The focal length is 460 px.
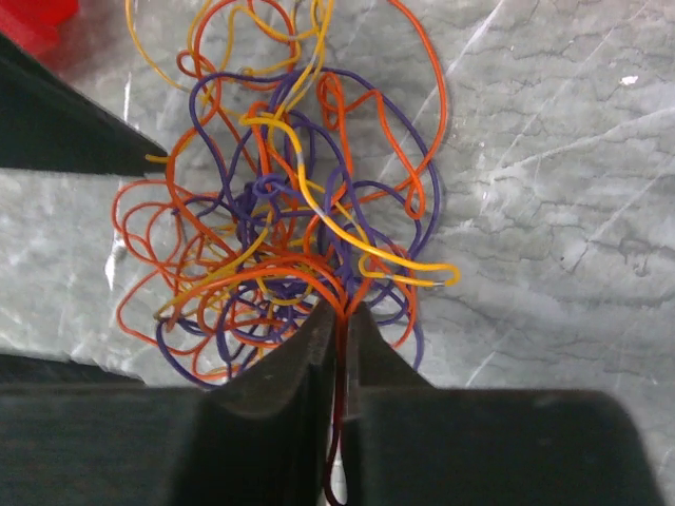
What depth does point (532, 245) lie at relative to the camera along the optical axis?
0.158m

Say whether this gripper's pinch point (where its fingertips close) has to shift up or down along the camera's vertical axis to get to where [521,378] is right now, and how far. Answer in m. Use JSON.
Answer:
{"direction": "down", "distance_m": 0.029}

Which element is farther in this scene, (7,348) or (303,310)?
(7,348)

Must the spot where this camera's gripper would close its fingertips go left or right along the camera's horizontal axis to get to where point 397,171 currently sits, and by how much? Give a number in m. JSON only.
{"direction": "right", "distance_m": 0.021}

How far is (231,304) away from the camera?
18.4 centimetres

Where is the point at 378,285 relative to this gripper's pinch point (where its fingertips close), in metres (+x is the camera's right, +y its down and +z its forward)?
(0.014, -0.005, 0.030)

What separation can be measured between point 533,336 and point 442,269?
41 millimetres

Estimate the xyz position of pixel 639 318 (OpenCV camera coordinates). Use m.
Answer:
(0.101, 0.022, 0.147)

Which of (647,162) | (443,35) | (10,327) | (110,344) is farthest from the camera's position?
(10,327)

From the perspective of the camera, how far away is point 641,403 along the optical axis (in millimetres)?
150

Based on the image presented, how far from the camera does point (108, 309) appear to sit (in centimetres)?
26.0

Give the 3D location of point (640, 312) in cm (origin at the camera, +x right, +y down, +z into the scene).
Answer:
(10.1, 2.0, 14.6)

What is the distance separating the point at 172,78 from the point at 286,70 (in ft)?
0.202

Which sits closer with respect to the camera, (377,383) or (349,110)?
(377,383)

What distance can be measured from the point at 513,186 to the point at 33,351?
0.996 ft

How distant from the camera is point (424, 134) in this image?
168 millimetres

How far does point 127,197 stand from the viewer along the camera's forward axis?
0.239 meters

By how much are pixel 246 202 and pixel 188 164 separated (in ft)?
0.159

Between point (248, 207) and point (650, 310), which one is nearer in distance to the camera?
point (650, 310)

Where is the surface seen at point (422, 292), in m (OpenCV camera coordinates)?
(0.033, 0.015, 0.178)

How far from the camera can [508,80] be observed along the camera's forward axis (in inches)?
6.00

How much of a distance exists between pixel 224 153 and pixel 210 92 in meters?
0.027

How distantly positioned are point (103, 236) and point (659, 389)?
0.262m

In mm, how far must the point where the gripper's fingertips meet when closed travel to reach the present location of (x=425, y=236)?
46

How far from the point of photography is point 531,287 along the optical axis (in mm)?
160

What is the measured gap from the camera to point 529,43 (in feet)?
0.485

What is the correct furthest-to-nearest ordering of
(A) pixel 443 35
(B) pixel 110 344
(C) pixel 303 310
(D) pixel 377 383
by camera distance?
(B) pixel 110 344, (C) pixel 303 310, (A) pixel 443 35, (D) pixel 377 383
